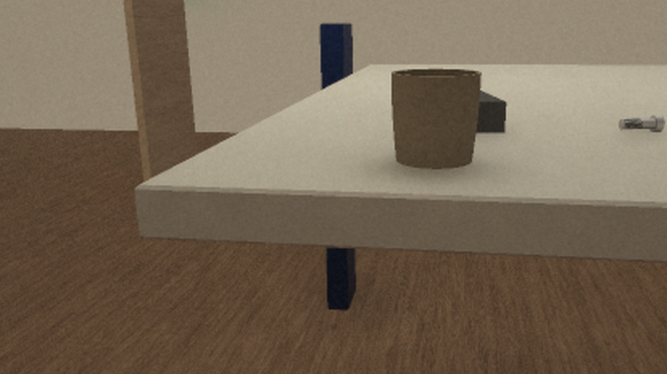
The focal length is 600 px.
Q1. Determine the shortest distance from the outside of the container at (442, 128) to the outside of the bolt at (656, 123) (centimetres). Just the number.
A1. 14.4

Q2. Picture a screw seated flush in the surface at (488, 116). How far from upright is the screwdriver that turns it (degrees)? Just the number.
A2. 90

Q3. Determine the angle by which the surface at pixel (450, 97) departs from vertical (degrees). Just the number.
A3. 2

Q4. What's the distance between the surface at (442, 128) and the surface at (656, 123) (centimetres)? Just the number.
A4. 20.1

